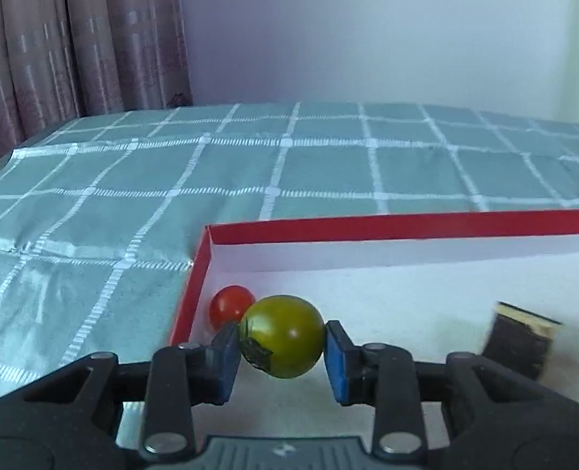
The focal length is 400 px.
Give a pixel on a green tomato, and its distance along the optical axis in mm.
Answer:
[284, 342], 139 mm

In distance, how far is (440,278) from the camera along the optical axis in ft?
0.79

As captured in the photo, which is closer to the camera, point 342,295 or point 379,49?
point 342,295

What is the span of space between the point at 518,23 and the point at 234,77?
0.88 meters

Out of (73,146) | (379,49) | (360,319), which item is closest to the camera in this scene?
(360,319)

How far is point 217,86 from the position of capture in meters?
1.24

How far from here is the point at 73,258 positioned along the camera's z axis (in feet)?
0.90

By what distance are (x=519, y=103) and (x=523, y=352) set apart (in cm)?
103.6

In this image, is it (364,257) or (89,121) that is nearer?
(364,257)

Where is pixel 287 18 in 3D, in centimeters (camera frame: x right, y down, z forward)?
(-0.3, -62.9, 104.4)

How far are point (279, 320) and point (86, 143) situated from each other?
44.1cm

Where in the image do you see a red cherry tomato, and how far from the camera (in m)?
[231,305], 0.203 m

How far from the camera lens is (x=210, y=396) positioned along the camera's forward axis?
100 millimetres

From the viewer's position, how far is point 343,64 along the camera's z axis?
42.20 inches

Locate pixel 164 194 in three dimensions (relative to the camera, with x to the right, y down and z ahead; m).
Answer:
(-0.114, -0.037, 0.352)

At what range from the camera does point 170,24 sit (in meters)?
1.13

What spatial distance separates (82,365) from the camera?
8.6cm

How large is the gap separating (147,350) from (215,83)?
1.19 m

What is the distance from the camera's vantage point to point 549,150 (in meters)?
0.43
